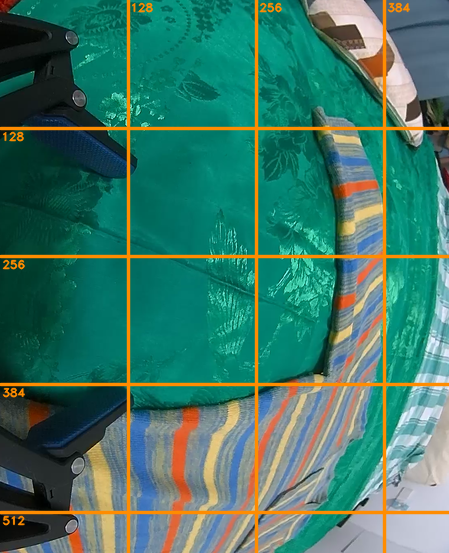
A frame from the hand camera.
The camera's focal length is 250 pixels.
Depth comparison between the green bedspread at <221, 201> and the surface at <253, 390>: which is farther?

surface at <253, 390>

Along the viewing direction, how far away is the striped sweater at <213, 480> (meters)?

0.140

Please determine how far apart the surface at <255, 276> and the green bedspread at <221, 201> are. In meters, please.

0.045

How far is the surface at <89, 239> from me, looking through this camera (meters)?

0.090

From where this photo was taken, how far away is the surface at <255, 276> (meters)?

0.140

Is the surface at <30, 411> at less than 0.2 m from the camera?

Yes.

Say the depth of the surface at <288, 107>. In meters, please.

0.150

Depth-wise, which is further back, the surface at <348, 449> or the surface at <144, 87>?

surface at <348, 449>

